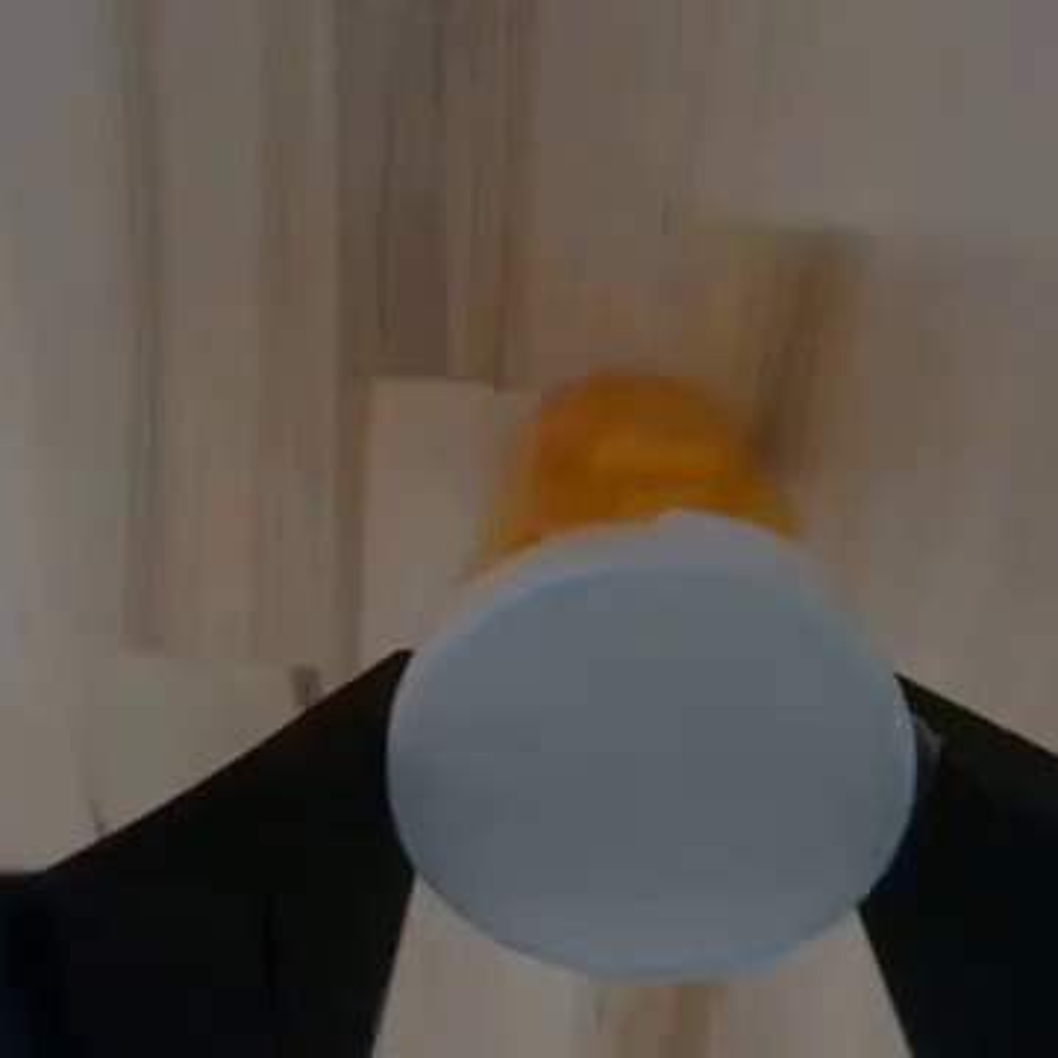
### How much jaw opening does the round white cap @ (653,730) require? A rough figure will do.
4 centimetres

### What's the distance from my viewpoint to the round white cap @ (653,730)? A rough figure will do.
8 centimetres

